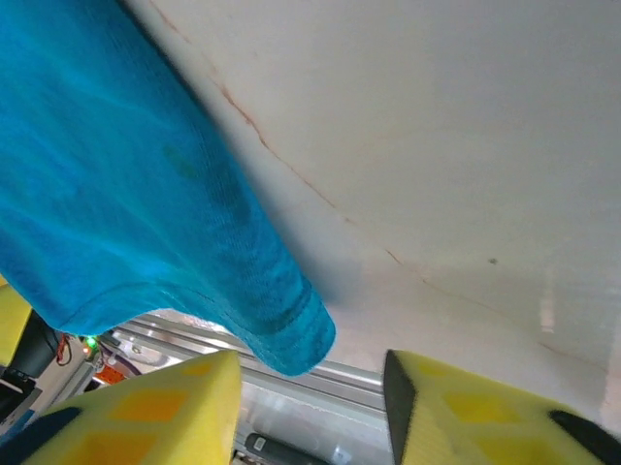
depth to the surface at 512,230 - 2.5 in
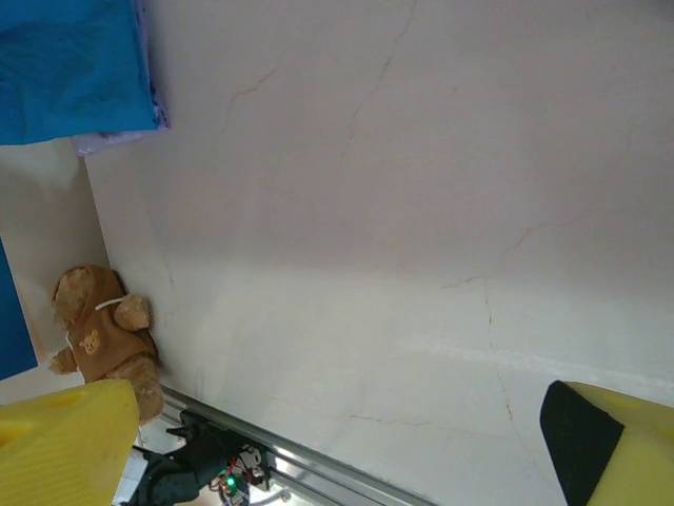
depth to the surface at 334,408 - 17.7 in
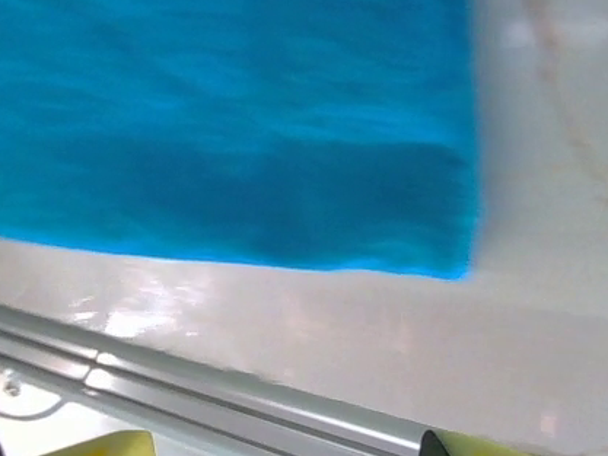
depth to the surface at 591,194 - 3.7 in
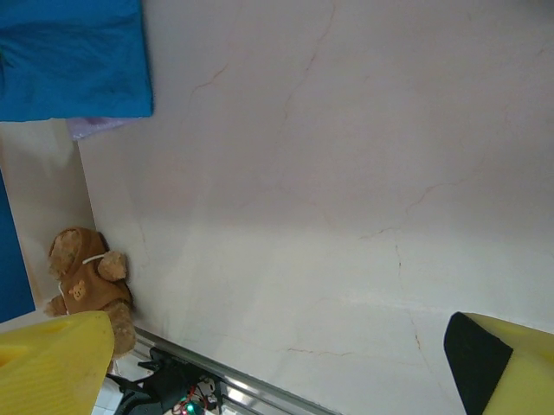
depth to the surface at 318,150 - 13.6 in
